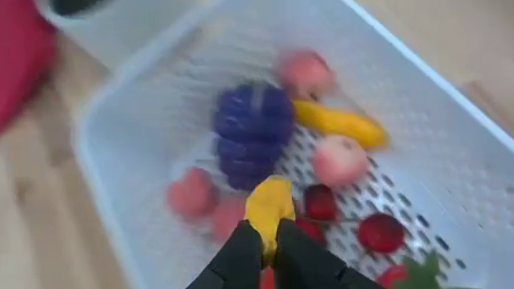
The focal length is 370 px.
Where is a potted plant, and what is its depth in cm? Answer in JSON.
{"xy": [109, 2], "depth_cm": 24.2}
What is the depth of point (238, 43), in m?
0.217
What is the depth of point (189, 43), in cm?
20.3
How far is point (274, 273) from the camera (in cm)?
9.3
